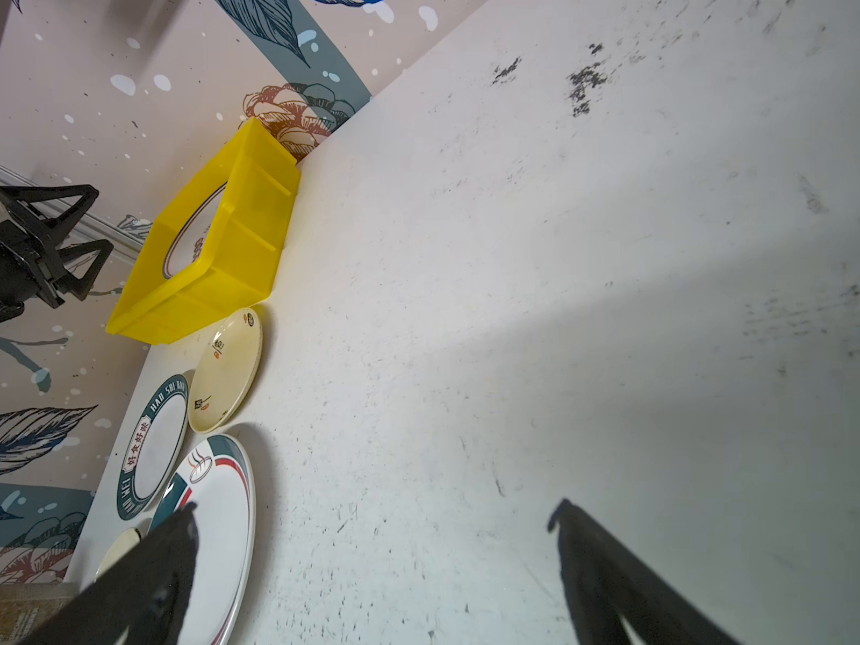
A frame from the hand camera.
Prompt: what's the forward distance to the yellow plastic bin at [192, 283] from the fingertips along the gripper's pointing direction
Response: 35.9 cm

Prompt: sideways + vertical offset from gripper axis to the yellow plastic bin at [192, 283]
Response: 22.6 cm to the left; 7.9 cm down

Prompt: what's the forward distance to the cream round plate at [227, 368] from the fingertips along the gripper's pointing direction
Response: 33.1 cm

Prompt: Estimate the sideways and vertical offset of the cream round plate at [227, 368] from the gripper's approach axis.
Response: 19.1 cm to the left; 17.8 cm down

